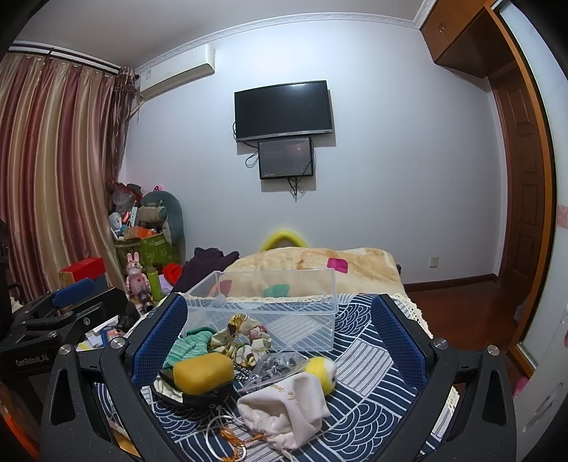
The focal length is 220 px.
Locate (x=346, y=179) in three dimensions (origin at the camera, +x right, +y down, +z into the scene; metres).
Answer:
(0.505, -0.418, 1.534)

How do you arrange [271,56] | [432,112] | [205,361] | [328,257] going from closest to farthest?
1. [205,361]
2. [328,257]
3. [432,112]
4. [271,56]

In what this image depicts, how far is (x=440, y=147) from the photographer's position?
131.0 cm

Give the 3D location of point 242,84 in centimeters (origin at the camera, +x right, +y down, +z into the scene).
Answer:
(-29.2, -125.6, 149.3)

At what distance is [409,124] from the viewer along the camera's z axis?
1328 mm

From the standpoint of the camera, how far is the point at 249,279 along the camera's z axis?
453mm

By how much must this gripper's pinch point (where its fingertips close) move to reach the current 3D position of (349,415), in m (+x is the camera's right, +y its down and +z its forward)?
(0.075, 0.156, 0.038)

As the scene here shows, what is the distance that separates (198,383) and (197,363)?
3.0 cm

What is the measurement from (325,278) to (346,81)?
1645mm

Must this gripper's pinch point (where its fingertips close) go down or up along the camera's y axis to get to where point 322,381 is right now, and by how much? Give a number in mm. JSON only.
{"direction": "down", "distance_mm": 119}

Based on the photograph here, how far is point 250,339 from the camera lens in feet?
0.905

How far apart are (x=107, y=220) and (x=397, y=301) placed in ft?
6.782

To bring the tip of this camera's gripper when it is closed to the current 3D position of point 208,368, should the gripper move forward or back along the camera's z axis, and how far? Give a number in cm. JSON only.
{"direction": "forward", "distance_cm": 5.2}

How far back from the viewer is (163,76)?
144.3 cm

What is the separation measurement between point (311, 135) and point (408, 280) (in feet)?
4.656

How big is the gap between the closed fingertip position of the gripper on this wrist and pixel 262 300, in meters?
0.351

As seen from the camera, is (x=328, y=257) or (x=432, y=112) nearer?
(x=328, y=257)

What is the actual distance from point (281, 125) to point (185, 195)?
39.76 inches

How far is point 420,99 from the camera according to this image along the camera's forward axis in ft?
4.091

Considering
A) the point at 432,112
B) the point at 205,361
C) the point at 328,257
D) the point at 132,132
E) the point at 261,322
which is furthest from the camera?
the point at 132,132

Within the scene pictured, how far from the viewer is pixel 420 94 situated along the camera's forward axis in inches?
48.57

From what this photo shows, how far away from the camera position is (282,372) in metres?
0.202

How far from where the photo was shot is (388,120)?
135.9 cm

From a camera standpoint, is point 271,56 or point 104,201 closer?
point 271,56

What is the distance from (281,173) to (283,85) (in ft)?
2.312

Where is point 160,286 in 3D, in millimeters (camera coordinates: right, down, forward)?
(-642, 276, 1058)

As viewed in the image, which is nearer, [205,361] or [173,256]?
[205,361]
